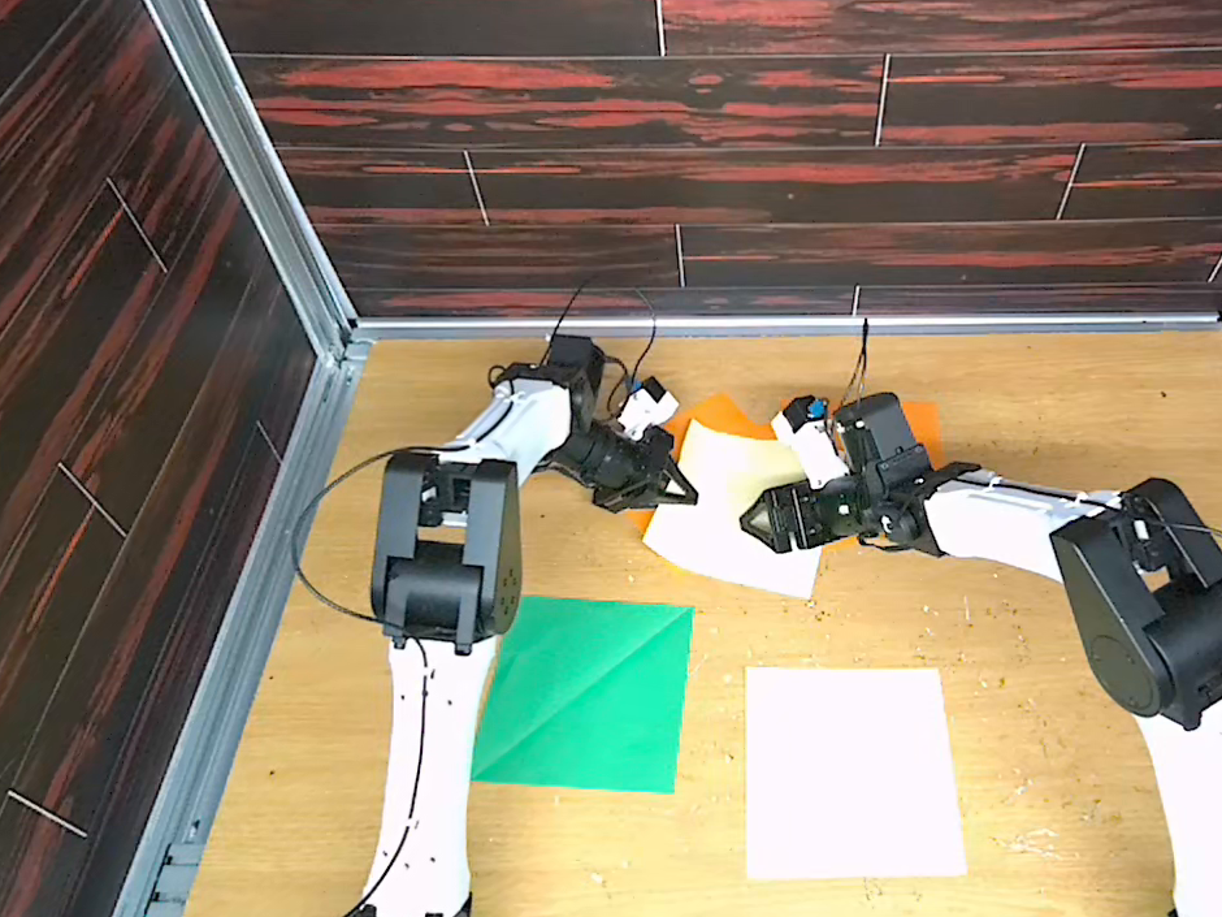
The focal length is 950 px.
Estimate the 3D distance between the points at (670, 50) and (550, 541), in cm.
52.7
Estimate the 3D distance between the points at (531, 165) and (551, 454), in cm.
39.4
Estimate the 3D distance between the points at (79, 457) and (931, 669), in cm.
78.7
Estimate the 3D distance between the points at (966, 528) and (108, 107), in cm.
81.9
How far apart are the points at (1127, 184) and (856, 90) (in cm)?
34.6
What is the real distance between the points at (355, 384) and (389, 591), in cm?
60.6
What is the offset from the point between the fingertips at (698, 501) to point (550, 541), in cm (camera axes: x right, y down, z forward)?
-16.1, 4.2, -2.1
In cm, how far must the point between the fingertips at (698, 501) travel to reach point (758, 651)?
18.8
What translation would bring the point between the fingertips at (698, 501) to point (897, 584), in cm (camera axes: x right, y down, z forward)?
21.1, 8.2, -6.1
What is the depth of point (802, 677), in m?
0.937
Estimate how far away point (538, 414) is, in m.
0.800
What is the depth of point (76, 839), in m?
0.799
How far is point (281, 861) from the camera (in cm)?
83.8
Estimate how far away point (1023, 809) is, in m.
0.859
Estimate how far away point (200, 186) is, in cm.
98.1
